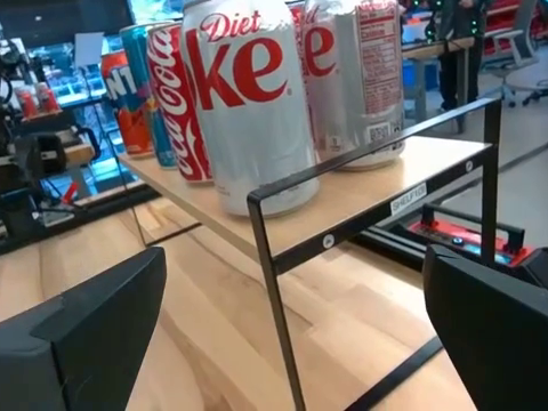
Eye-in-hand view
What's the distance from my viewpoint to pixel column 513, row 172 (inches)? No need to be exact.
92 inches.
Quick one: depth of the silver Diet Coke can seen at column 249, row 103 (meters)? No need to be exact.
Looks like 0.21 meters.
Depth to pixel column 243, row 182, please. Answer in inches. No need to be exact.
9 inches, roughly.
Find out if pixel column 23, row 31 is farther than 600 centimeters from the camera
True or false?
false
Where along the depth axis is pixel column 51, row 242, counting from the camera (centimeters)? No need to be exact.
Around 65 centimeters.
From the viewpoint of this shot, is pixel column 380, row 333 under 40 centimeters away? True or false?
true
